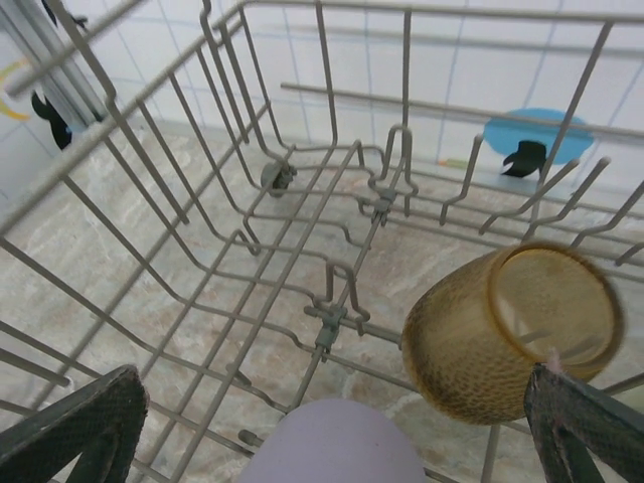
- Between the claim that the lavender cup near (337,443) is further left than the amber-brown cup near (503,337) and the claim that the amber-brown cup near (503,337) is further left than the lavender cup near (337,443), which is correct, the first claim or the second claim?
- the first claim
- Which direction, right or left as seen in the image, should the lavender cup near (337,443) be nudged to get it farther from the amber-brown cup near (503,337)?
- left
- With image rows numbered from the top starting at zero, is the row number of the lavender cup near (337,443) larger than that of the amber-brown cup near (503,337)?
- yes
